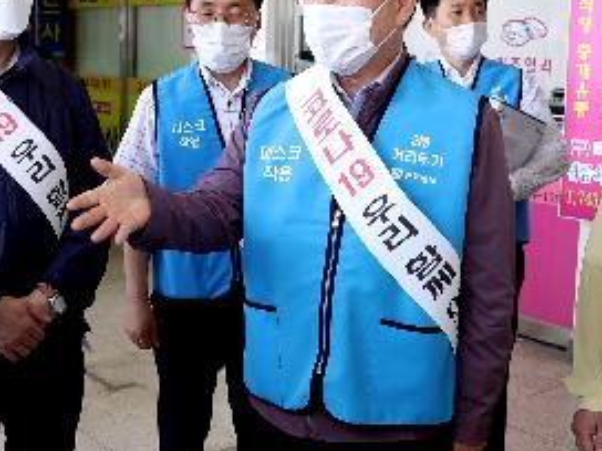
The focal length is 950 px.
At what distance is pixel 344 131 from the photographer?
158 centimetres

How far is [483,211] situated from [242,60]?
3.57 ft

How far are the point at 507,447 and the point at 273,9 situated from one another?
3.45 m

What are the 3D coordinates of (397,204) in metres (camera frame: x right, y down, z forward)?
(0.15, -0.03, 1.53)

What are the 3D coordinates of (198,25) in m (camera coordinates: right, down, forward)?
(-0.27, -0.52, 2.46)

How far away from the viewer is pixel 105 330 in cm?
475

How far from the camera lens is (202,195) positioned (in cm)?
169

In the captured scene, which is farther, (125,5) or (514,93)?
(125,5)

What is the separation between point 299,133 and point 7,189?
0.64 m

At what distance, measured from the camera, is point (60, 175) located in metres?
1.96

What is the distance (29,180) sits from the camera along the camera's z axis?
1892 millimetres

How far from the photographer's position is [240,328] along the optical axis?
2.33 meters

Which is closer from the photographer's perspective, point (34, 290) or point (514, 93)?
point (34, 290)

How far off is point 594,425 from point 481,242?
510 mm

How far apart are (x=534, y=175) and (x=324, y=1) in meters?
1.11

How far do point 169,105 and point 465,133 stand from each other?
106cm

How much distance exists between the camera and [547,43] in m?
4.81

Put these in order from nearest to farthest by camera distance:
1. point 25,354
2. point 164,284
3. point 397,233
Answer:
point 397,233, point 25,354, point 164,284

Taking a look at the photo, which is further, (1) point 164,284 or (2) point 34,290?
(1) point 164,284

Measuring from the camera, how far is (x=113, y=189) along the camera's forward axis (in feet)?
5.02

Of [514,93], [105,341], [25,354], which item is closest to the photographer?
[25,354]

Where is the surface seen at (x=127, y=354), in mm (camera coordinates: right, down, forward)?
(-802, 595, 4379)

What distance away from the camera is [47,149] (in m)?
1.92
